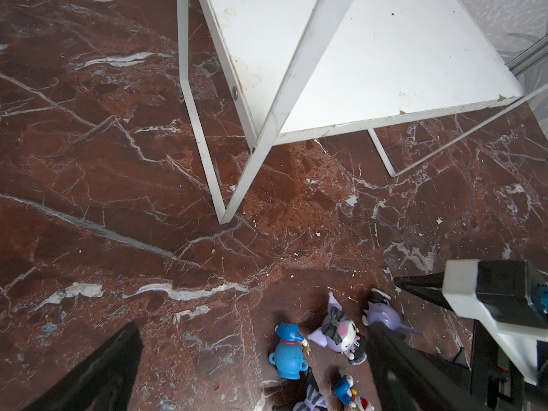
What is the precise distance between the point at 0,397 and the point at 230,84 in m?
0.292

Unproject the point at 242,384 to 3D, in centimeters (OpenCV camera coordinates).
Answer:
(-3.3, 16.7, 22.9)

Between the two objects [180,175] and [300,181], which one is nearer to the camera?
[180,175]

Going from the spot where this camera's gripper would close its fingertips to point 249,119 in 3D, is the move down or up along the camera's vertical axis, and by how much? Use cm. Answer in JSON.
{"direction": "up", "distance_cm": 9.7}

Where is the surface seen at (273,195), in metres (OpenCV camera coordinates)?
(-0.003, -0.013, 0.309)

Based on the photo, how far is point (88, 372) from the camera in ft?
0.207

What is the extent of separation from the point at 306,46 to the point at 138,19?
1.279ft

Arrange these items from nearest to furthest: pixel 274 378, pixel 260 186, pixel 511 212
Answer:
1. pixel 274 378
2. pixel 260 186
3. pixel 511 212

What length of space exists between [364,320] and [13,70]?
0.507m

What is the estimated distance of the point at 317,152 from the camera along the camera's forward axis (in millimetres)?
358

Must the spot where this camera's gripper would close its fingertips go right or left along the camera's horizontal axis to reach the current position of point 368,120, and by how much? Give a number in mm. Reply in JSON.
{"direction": "right", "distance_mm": 74}

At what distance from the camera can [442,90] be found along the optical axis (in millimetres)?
205

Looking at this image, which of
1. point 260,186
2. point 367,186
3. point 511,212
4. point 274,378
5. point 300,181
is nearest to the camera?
point 274,378

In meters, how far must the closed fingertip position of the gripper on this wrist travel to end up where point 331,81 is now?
0.157

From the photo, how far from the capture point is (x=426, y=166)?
0.427 metres

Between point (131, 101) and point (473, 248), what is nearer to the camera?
point (131, 101)

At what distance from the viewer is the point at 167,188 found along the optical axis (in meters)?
0.265

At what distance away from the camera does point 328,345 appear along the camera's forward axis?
0.253 m

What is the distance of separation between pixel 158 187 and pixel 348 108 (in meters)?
0.216

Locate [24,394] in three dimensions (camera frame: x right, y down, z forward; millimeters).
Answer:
(-207, 146, 172)

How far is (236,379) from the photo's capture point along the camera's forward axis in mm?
229

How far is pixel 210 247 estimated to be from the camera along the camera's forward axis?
260 millimetres

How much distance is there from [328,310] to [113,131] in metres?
0.321

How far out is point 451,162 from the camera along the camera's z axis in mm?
452

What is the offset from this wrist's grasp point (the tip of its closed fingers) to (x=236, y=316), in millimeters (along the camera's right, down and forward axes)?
(-33, 62, 153)

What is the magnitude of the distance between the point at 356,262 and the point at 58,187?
361mm

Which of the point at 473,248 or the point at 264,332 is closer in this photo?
the point at 264,332
